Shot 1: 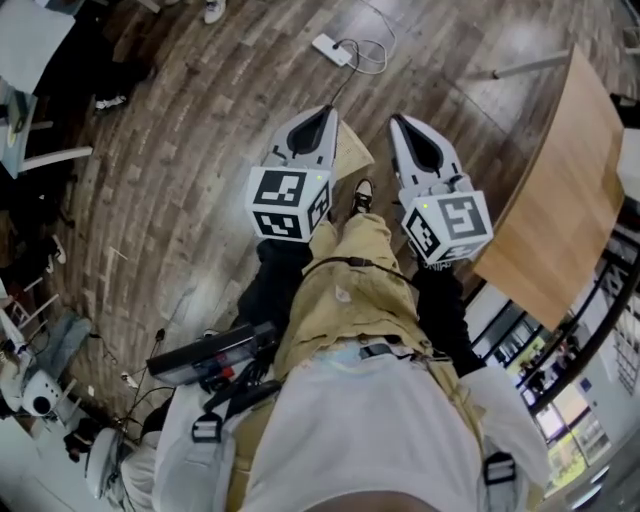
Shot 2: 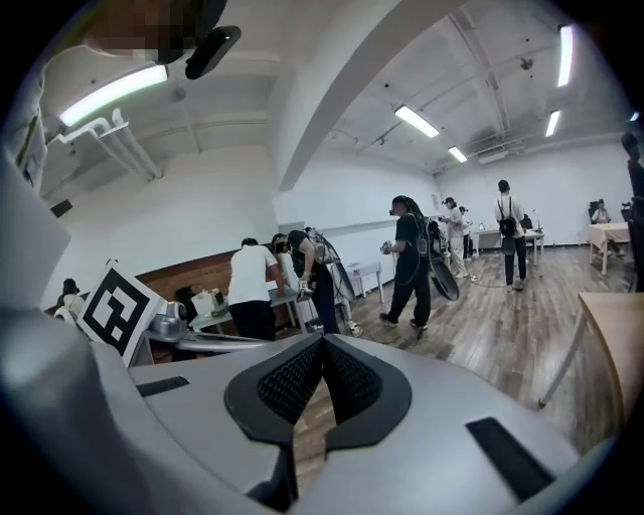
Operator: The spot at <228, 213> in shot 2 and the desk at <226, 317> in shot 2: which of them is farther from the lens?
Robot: the spot at <228, 213> in shot 2
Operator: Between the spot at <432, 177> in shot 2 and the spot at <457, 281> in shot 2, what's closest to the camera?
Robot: the spot at <457, 281> in shot 2
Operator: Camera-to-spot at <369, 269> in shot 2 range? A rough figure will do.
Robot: 2.5 m
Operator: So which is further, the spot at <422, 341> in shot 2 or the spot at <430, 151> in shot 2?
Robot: the spot at <430, 151> in shot 2
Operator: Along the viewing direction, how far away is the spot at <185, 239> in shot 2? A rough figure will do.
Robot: 1.6 m
